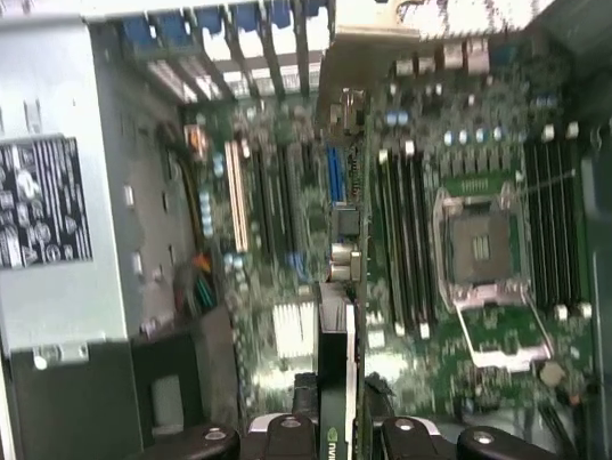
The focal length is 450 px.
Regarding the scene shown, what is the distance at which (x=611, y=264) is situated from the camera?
0.344 metres

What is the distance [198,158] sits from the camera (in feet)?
1.223

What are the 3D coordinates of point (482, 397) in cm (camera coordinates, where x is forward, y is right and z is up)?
(37.4, 15.2, -14.4)

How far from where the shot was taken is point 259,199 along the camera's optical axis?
374mm

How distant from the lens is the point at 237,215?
366 mm

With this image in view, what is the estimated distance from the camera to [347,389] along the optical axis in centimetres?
12.9

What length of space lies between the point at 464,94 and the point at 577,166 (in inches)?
4.42

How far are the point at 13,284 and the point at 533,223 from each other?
37.0cm

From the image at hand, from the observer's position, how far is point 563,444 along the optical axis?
384mm

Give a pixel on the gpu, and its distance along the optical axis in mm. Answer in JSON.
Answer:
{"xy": [335, 346], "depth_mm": 132}

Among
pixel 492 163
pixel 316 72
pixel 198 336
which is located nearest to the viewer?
pixel 198 336

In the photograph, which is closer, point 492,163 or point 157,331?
point 157,331

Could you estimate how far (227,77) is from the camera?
0.322 metres

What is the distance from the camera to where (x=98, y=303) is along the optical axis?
234mm

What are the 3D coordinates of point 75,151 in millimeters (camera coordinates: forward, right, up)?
(233, -118, 40)

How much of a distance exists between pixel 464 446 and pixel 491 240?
1.002 feet

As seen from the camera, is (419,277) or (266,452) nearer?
(266,452)

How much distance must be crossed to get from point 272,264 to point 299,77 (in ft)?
0.489
